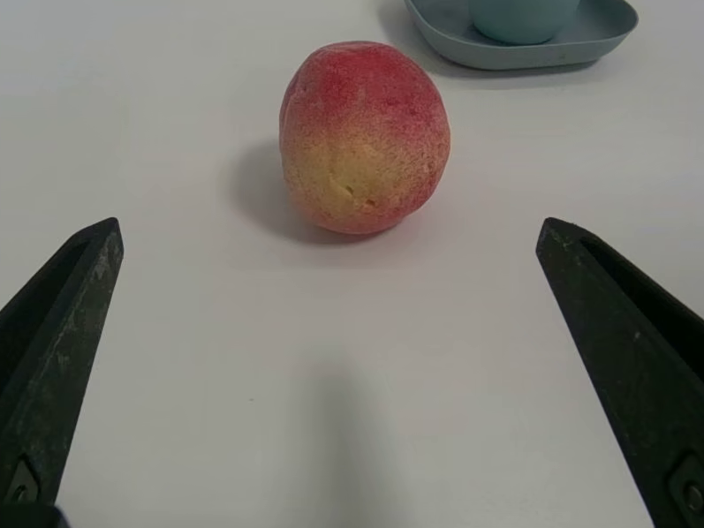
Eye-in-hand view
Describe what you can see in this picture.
A red and yellow peach-like fruit sits on a white surface between two dark gripper fingers, with part of a blue-grey tray holding a similarly coloured rounded object behind it.

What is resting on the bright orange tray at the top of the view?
The tray is blue-grey, not orange; a rounded blue-grey object is on it.

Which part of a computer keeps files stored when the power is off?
The storage drive, such as an SSD or hard disk.

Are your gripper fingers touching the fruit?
No, they aren't.

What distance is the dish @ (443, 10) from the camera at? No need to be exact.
Around 399 millimeters

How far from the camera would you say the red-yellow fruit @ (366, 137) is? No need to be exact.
Around 209 millimeters

